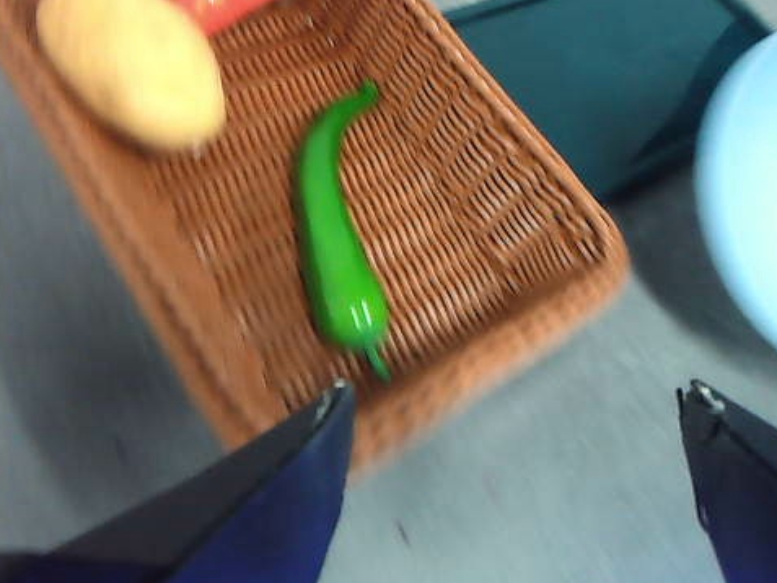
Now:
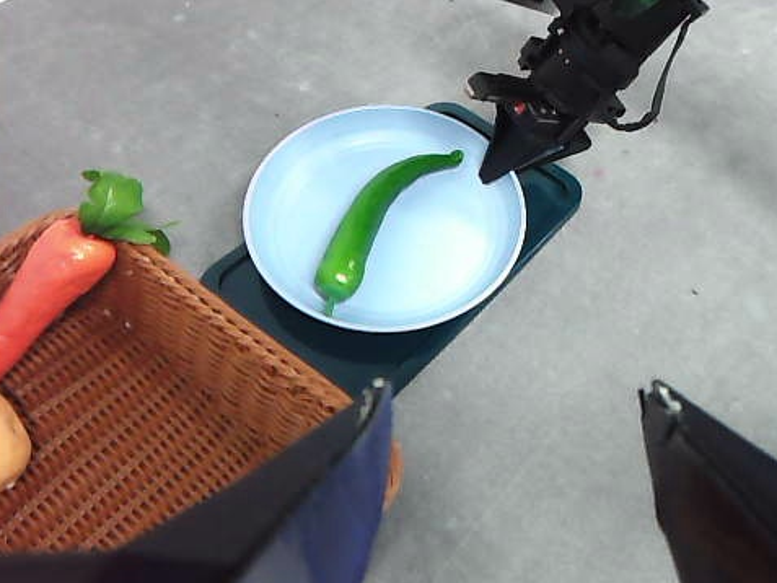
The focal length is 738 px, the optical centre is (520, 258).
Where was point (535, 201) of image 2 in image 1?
hidden
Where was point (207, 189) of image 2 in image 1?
out of view
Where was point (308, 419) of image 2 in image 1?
[525, 189]
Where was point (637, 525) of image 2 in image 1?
out of view
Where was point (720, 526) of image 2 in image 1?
on the gripper
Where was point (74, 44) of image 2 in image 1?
out of view
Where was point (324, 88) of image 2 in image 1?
out of view
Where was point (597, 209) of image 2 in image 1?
out of view
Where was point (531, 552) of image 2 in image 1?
hidden
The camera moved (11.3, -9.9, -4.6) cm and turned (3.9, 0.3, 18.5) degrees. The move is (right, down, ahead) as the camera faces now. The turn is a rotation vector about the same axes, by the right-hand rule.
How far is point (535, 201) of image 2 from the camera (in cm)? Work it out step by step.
In image 1: hidden, so can't triangulate
Depth by eye ≈ 59.1 cm
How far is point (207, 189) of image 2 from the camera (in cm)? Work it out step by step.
In image 1: out of view, so can't triangulate
Depth by eye ≈ 57.2 cm
